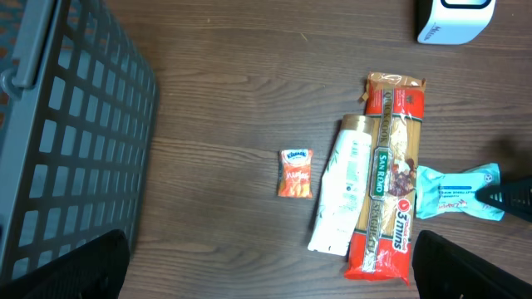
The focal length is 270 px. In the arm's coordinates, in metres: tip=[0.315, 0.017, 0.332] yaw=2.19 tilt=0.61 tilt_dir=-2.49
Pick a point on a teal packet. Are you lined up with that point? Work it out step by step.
Teal packet: at (445, 189)
Spot straight below the gripper: (270, 204)
Offset right in the picture ≈ 0.266 m
Offset up in the picture ≈ 0.025 m
Picture right, in the arm's axes = (cos(yaw), sin(yaw)) = (cos(2.19), sin(2.19)) = (-0.580, 0.814)
Picture up, in the arm's axes = (-sin(yaw), cos(yaw)) = (-0.814, -0.580)
Move = offset right · picture right + offset up · picture up = 0.266 · (-0.580, 0.814) + 0.025 · (-0.814, -0.580) = (-0.175, 0.202) m
New position = tip + move = (0.315, 0.017) + (-0.175, 0.202) = (0.140, 0.219) m
Distance to move = √((-0.175)² + 0.202²) = 0.267 m
Lined up (within 0.02 m)? 0.267 ≥ 0.02, so no
